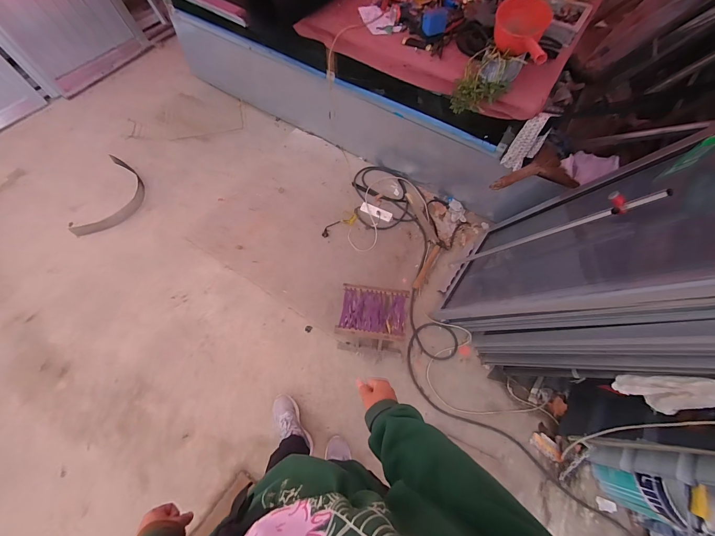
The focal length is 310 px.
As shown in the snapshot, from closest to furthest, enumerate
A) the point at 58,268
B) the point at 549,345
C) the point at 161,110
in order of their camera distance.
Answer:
the point at 549,345 → the point at 58,268 → the point at 161,110

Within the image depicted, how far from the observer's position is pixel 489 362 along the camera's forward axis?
1.506m

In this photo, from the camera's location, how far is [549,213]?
149.0 cm

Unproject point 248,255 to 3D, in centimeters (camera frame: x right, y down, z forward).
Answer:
(-57.4, -6.8, 164.9)

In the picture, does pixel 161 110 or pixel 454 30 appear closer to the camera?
pixel 454 30

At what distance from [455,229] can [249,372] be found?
4.342ft

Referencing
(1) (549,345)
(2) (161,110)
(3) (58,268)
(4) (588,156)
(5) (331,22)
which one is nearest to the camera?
(1) (549,345)

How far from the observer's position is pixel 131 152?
191.5 cm

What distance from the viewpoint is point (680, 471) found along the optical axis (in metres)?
0.959

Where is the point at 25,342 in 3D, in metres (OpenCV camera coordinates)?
(-1.581, 0.353, 1.488)

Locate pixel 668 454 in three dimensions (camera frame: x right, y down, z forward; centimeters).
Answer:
(98.3, 58.9, 98.6)

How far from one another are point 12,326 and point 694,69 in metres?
3.593

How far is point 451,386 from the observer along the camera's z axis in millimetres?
1441

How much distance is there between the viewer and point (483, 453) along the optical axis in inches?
51.96

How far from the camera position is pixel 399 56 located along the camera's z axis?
132.9cm

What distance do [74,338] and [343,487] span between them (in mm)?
1725

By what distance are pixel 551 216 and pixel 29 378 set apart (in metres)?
2.523

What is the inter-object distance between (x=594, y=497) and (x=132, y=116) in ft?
10.421

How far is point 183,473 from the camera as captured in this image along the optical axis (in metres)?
1.258

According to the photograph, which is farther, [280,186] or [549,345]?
[280,186]

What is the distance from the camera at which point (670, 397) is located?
83.0 centimetres

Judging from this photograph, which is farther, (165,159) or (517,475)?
(165,159)

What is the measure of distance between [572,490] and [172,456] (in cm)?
164.2
